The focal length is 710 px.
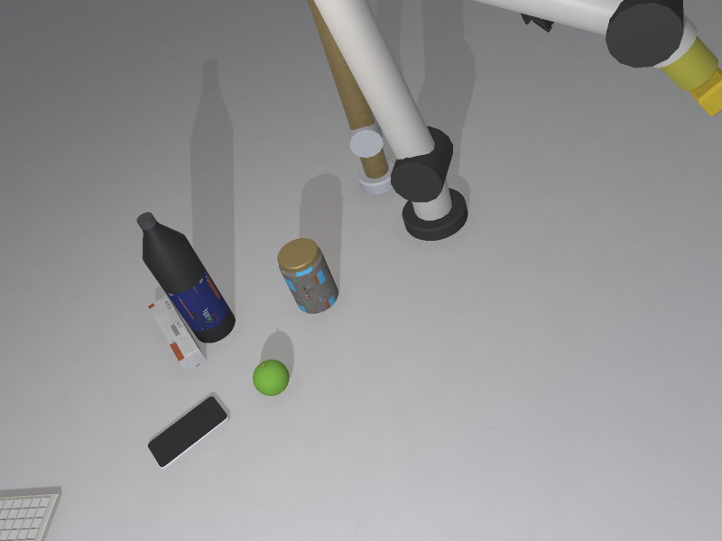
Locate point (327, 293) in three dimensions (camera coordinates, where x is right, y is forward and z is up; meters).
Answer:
(-0.066, 1.379, -0.045)

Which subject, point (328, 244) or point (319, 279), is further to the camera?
point (328, 244)

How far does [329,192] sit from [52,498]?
85.9 centimetres

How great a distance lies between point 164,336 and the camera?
1478 millimetres

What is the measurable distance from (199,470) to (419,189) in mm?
657

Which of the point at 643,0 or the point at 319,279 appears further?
the point at 319,279

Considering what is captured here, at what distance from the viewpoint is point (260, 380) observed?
4.134ft

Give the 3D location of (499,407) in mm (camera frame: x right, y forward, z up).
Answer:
(228, 1160, -225)

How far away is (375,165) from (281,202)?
26.2 cm

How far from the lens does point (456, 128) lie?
1.70 metres

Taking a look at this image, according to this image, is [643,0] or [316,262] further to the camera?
[316,262]

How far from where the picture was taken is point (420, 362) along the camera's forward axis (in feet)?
4.14

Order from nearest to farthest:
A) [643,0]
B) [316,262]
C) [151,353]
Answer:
[643,0] < [316,262] < [151,353]

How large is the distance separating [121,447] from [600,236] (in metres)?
0.99

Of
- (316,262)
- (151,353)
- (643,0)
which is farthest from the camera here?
(151,353)

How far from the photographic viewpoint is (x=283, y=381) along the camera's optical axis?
1268 mm

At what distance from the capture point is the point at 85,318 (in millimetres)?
1584

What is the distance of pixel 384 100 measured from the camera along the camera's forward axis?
4.130ft

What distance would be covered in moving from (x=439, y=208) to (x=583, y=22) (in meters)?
0.49

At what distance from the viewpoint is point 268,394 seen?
1.27 m

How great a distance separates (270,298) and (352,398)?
32.9cm

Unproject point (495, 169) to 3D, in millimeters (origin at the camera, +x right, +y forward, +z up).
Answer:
(298, 1562, 223)

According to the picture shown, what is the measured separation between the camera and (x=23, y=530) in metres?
1.22
